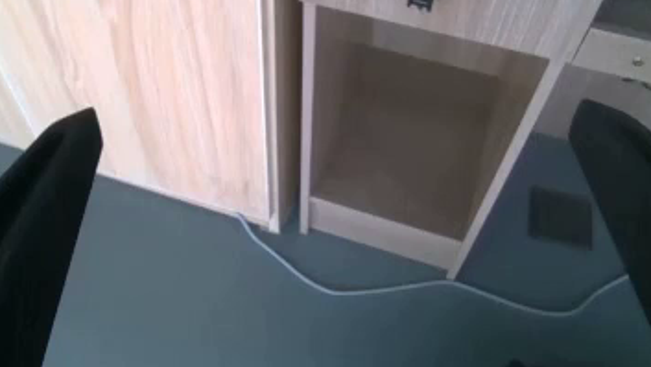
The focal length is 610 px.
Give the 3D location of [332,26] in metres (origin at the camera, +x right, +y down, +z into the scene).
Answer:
(0.010, -0.214, 0.820)

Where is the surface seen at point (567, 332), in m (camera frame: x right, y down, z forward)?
(0.421, 0.260, 1.115)

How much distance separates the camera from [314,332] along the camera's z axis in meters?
1.078

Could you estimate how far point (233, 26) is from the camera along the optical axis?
2.351 feet

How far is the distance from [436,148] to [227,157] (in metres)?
0.413

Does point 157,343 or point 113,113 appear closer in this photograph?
point 113,113

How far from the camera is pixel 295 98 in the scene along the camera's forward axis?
2.930ft

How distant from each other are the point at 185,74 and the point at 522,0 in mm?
440

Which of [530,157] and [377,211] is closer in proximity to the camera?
[377,211]

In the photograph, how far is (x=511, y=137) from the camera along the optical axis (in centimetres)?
83.2

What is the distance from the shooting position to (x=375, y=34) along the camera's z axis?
1.245 m

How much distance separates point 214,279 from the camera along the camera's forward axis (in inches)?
44.06

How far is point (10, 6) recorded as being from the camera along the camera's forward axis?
0.810 meters

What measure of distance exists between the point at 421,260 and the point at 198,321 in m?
0.421

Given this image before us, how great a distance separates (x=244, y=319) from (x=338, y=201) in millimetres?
268

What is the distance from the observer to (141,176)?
1077 millimetres

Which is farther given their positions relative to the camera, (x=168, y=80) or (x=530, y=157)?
(x=530, y=157)

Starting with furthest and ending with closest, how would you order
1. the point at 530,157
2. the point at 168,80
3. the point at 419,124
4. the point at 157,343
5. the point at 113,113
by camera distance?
the point at 530,157 > the point at 419,124 > the point at 157,343 > the point at 113,113 > the point at 168,80

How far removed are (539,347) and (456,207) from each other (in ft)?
0.918

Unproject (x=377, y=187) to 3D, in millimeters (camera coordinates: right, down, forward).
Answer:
(91, 5, 1096)

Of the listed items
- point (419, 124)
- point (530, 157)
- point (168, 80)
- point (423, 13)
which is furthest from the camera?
point (530, 157)

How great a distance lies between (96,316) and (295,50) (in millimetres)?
611

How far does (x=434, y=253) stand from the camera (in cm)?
110.3
